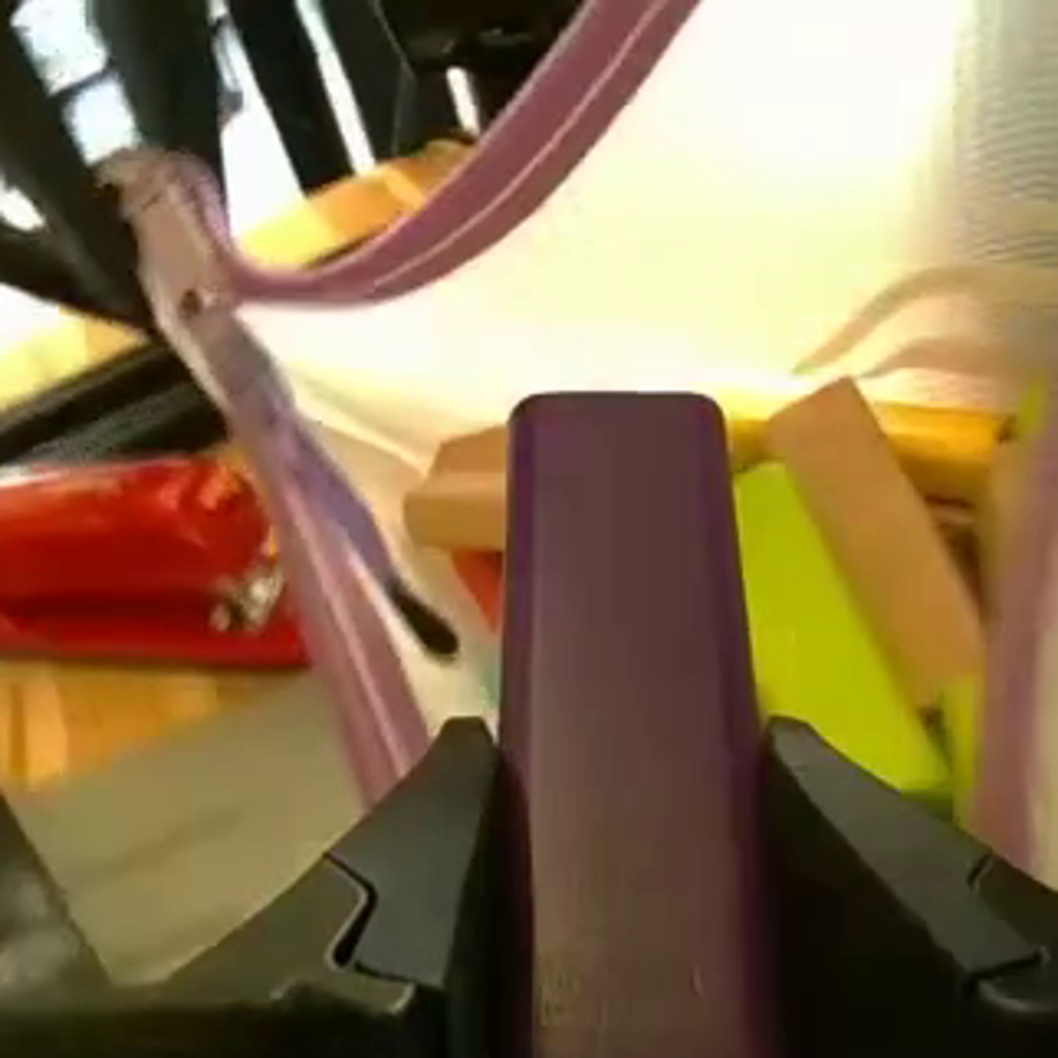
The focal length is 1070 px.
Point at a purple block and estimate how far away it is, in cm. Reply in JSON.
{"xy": [625, 711], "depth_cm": 9.7}
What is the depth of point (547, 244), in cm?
15.7
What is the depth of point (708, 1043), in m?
0.081
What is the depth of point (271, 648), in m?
0.321
